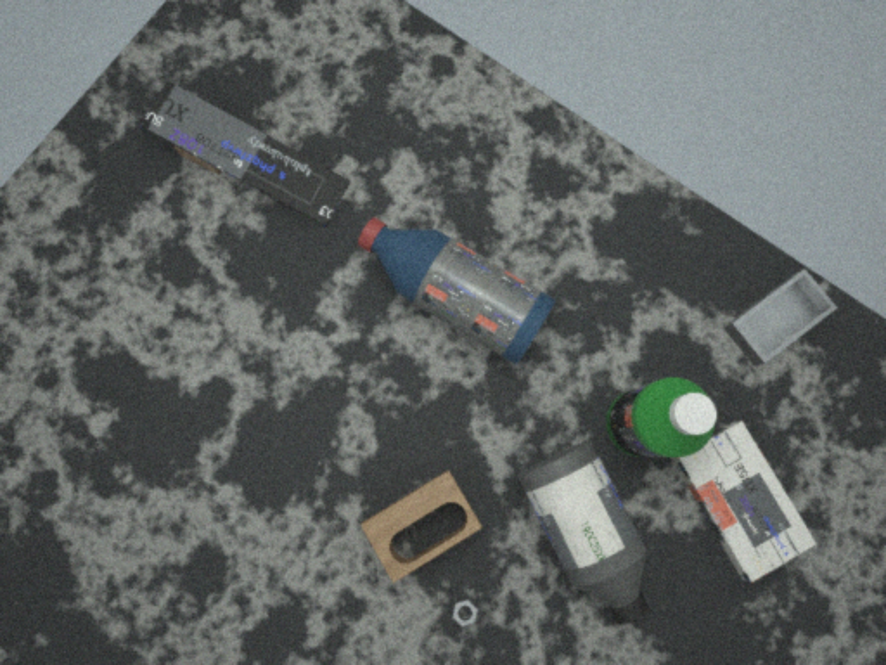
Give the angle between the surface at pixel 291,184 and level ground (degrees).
9 deg

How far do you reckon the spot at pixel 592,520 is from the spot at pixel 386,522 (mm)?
172 mm

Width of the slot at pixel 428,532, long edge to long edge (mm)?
28 mm

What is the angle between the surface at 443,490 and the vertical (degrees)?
90 deg

